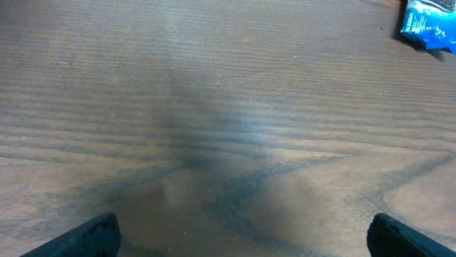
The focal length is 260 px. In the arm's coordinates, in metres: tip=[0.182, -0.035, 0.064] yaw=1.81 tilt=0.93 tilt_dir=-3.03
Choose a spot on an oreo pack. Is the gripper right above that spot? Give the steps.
Oreo pack: pixel (430, 24)
Spot straight below the gripper: (218, 244)
Error right in the image ≈ 0.201 m
Error up in the image ≈ 0.207 m
Image right, in the arm's axes = (cos(yaw), sin(yaw)) = (cos(1.81), sin(1.81)) = (-0.237, 0.972)
Image up, in the arm's axes = (-sin(yaw), cos(yaw)) = (-0.972, -0.237)
Move = error right × image right + error up × image up = 0.201 × (-0.237, 0.972) + 0.207 × (-0.972, -0.237) = (-0.249, 0.146) m
Target = tip + move = (0.182, -0.035) + (-0.249, 0.146) = (-0.067, 0.111) m
Distance to move = √((-0.249)² + 0.146²) = 0.289 m
Lined up (within 0.02 m)? 0.289 ≥ 0.02, so no
